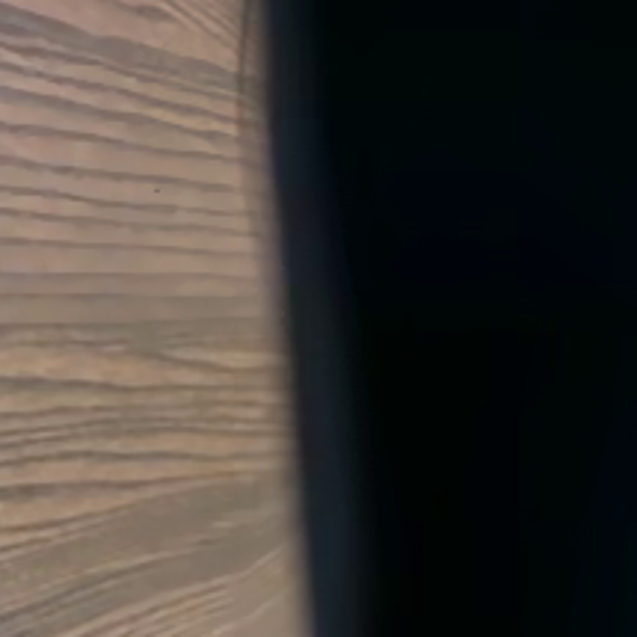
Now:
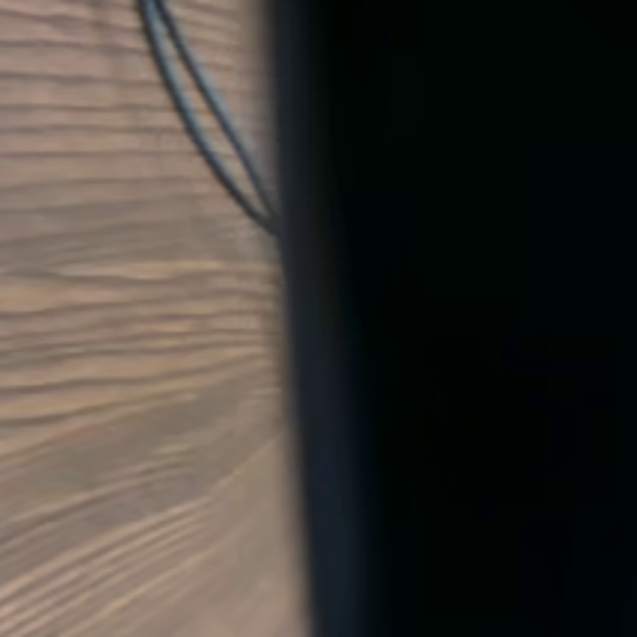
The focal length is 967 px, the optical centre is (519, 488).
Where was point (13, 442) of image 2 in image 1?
[102, 502]
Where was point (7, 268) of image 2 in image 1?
[129, 346]
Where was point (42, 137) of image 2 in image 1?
[179, 235]
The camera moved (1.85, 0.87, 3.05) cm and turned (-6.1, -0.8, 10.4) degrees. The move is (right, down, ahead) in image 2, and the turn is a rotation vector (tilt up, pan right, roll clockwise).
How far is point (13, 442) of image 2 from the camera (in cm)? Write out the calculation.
In image 1: (102, 502)
Lens distortion: small
Without the rotation = (102, 502) rotated by (6.1, 0.8, -10.4) degrees = (118, 473)
Disparity in x = 118 - 13 = 105 px
Pixels from centre = 118 - 519 = -401 px
Depth = (focal length × move right - pixels from centre × move ahead) / disparity = (967 × 1.85 - (-401) × 3.05) / 105 = (1788.95 - (-1223.05)) / 105 = 3012 / 105 = 28.7 cm
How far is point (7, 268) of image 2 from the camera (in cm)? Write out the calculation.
In image 1: (129, 346)
Lens distortion: small
Without the rotation = (129, 346) rotated by (6.1, 0.8, -10.4) degrees = (109, 314)
Disparity in x = 109 - 7 = 102 px
Pixels from centre = 109 - 519 = -410 px
Depth = (focal length × move right - pixels from centre × move ahead) / disparity = (967 × 1.85 - (-410) × 3.05) / 102 = (1788.95 - (-1250.5)) / 102 = 3039.45 / 102 = 29.8 cm
